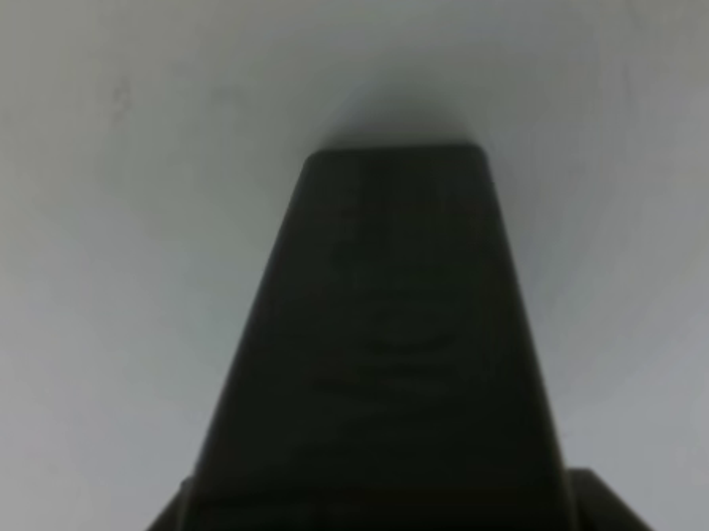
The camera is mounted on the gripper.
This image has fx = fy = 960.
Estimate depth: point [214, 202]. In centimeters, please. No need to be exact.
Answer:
Around 18 centimeters.
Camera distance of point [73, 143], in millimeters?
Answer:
Point [73, 143] sits about 175 millimeters away.
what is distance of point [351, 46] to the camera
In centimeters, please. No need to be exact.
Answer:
16 centimeters.
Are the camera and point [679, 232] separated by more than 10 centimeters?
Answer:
Yes.
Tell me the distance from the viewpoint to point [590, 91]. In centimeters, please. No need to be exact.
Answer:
I'd estimate 17 centimeters.
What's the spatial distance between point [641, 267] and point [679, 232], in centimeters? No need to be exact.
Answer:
Close to 1 centimeter.
